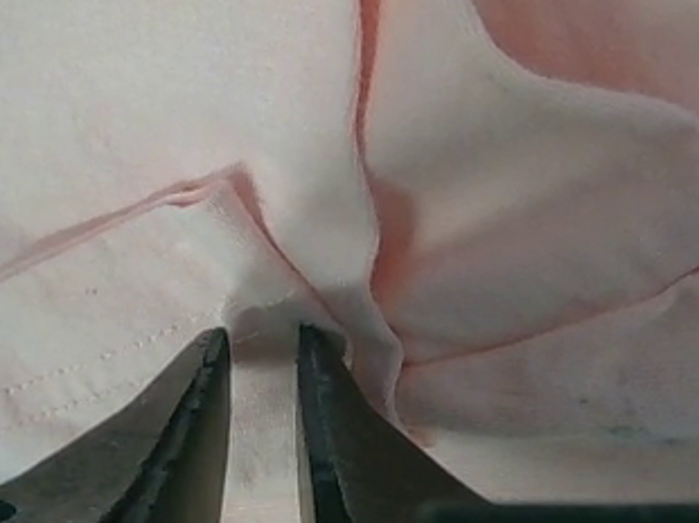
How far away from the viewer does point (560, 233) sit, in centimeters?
11.7 centimeters from the camera.

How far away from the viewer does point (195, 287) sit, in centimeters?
14.9 centimeters from the camera.

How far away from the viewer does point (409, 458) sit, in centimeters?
9.4 centimeters from the camera.

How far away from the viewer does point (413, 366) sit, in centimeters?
13.5 centimeters from the camera.

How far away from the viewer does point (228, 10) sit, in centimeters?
13.2 centimeters from the camera.

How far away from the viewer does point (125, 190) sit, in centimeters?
15.2 centimeters from the camera.

